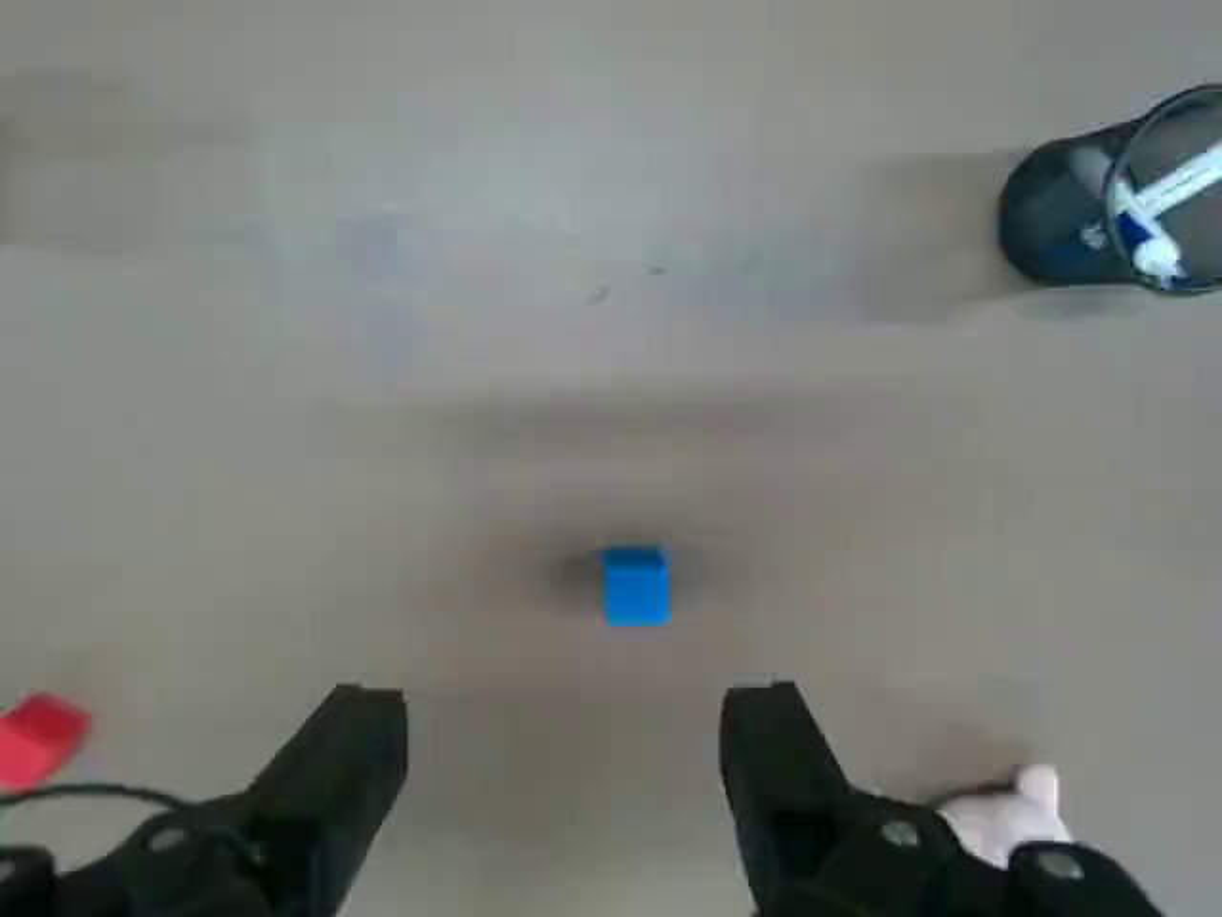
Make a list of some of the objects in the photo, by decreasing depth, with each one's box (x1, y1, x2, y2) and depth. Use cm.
1. white plush toy: [939, 764, 1071, 869], 46.7 cm
2. blue cube: [601, 546, 670, 627], 42.0 cm
3. black mesh cup: [999, 84, 1222, 296], 34.5 cm

